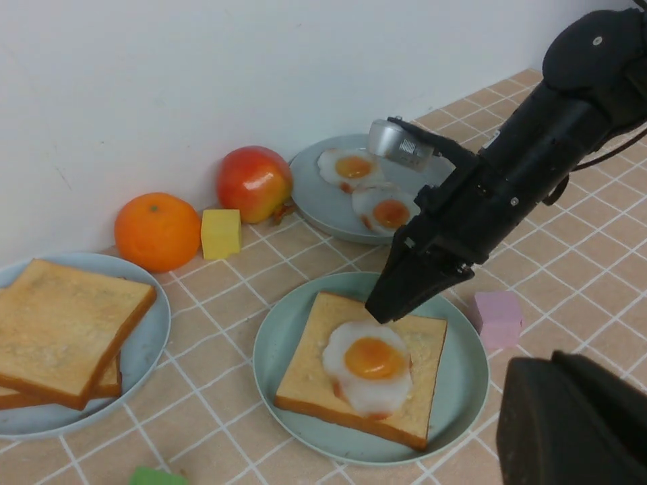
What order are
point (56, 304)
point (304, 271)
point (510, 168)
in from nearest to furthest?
point (510, 168), point (56, 304), point (304, 271)

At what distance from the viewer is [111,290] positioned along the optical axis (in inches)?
19.95

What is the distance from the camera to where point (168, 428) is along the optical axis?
17.62 inches

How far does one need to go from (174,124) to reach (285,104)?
13.1 centimetres

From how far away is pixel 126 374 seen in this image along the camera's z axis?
483 millimetres

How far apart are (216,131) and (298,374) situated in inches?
10.78

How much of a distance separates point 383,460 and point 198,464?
0.13 metres

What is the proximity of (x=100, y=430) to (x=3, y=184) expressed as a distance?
215 millimetres

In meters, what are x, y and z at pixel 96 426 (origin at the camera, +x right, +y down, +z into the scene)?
(-0.167, 0.136, 0.447)

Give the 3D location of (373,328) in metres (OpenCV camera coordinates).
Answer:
(0.039, 0.068, 0.484)

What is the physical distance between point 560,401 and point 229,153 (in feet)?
1.79

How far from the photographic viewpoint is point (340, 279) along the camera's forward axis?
55.4cm

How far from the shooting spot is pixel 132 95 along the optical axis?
52.5 cm

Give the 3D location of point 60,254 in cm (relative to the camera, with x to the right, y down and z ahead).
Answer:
(-23.9, 1.1, 55.0)

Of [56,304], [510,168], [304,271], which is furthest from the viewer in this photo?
[304,271]

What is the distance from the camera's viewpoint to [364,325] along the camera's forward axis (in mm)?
486

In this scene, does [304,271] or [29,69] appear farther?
[304,271]

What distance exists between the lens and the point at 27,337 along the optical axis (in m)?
0.45

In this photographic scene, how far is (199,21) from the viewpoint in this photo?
1.733 feet

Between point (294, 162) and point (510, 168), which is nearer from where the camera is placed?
point (510, 168)

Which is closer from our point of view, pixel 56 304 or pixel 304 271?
pixel 56 304

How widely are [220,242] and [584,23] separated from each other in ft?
1.16

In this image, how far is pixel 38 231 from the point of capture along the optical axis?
537 mm
